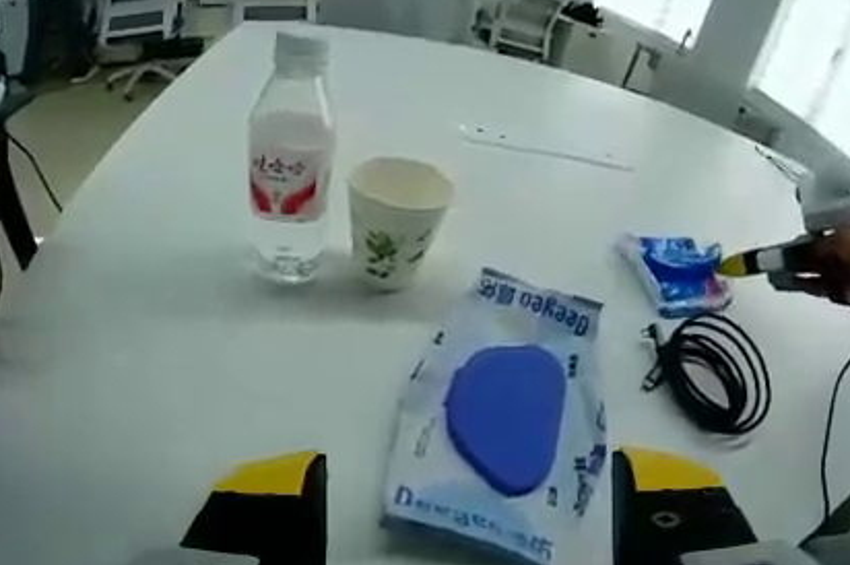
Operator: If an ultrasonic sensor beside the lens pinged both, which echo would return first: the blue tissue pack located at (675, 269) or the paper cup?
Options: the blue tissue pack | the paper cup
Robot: the paper cup
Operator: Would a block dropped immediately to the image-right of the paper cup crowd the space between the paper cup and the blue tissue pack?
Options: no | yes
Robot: yes
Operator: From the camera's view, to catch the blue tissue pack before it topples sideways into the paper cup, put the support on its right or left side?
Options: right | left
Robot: left
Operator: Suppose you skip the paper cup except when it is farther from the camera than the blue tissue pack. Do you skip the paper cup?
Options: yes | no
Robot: yes
